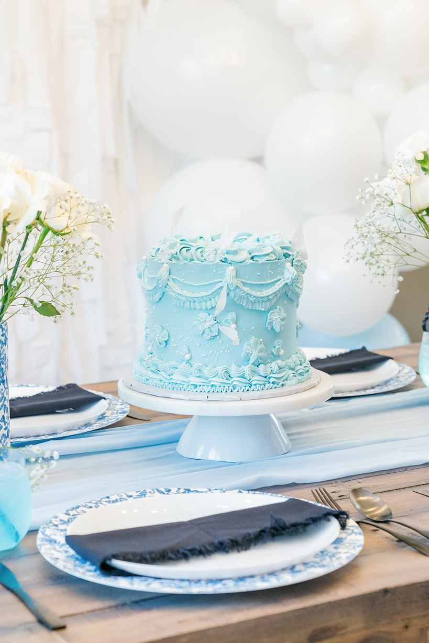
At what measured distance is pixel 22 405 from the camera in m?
1.31

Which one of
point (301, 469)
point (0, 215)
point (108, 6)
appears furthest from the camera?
point (108, 6)

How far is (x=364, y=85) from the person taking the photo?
114 inches

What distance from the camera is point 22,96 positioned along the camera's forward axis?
2.91 metres

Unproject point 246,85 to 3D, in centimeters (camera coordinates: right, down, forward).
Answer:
(13, -99, 273)

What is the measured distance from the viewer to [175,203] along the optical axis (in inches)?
111

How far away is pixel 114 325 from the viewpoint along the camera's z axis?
10.7 ft

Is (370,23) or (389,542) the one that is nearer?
(389,542)

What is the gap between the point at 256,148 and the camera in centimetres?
300

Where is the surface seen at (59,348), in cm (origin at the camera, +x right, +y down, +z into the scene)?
(-74, 13, 313)

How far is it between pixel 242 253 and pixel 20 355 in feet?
6.81

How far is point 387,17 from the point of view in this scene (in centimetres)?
252

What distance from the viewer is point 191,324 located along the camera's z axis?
3.87 ft

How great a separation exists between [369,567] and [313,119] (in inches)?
86.1

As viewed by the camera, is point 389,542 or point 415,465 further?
point 415,465

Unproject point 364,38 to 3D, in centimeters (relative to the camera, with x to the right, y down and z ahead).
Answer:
(59, -112, 257)

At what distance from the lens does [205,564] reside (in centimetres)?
67

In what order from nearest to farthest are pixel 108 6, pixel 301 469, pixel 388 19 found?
pixel 301 469 < pixel 388 19 < pixel 108 6

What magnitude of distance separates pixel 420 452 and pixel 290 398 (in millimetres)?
244

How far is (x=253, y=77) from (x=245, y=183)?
44 cm

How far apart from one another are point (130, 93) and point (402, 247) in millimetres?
1499

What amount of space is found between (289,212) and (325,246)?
25 cm
